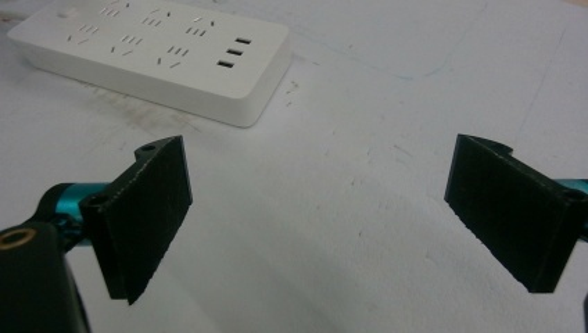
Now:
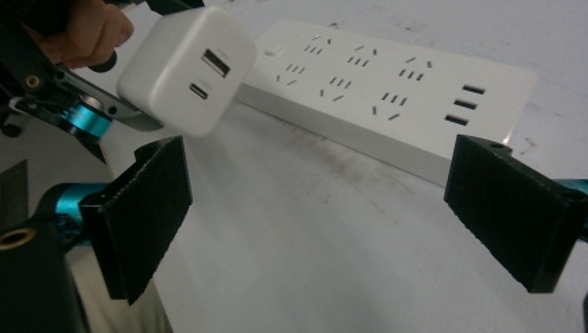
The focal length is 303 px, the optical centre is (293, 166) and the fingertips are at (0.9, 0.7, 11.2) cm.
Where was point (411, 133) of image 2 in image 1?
[188, 77]
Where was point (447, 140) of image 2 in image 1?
[218, 81]
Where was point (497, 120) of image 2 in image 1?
[255, 62]
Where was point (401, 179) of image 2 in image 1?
[191, 122]
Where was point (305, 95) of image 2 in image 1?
[96, 51]
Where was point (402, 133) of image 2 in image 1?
[181, 78]
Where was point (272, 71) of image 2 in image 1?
[64, 31]
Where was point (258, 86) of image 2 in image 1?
[46, 46]
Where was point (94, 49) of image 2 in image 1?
out of view
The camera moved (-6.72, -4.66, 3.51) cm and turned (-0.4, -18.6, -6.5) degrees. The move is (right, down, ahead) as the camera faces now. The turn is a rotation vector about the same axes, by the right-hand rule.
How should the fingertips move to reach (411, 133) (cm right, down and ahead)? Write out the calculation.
In image 1: (188, 77)
Lens distortion: small
With the camera's turn undone = (188, 77) rotated by (0.4, 18.6, 6.5) degrees = (300, 74)
Disparity in x = 300 − 411 = -111 px
Pixels from centre = 300 − 293 = 7 px
Depth = (focal length × move right − pixels from centre × move ahead) ÷ disparity = (303 × (-6.72) − 7 × 3.51) ÷ (-111) = (-2036.16 − 24.57) ÷ (-111) = -2060.73 ÷ (-111) = 18.6 cm
Right of the camera = (x − centre x) × depth ÷ focal length = (411 − 293) × 18.6 ÷ 303 = 7.2 cm
Down from the camera = (y − centre y) × depth ÷ focal length = (133 − 166) × 18.6 ÷ 303 = -2.0 cm
Offset = (right, down, depth) − fingertips = (7.2, -2.0, 18.6) − (0.9, 0.7, 11.2) = (6.3, -2.7, 7.4) cm
Would the fingertips close on that exact spot? no
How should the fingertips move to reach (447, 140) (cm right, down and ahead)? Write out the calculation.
In image 1: (218, 81)
Lens distortion: small
With the camera's turn undone = (218, 81) rotated by (0.4, 18.6, 6.5) degrees = (328, 78)
Disparity in x = 328 − 447 = -119 px
Pixels from centre = 328 − 293 = 35 px
Depth = (focal length × move right − pixels from centre × move ahead) ÷ disparity = (303 × (-6.72) − 35 × 3.51) ÷ (-119) = (-2036.16 − 122.85) ÷ (-119) = -2159.01 ÷ (-119) = 18.1 cm
Right of the camera = (x − centre x) × depth ÷ focal length = (447 − 293) × 18.1 ÷ 303 = 9.2 cm
Down from the camera = (y − centre y) × depth ÷ focal length = (140 − 166) × 18.1 ÷ 303 = -1.6 cm
Offset = (right, down, depth) − fingertips = (9.2, -1.6, 18.1) − (0.9, 0.7, 11.2) = (8.3, -2.3, 6.9) cm
Would the fingertips close on that exact spot? no
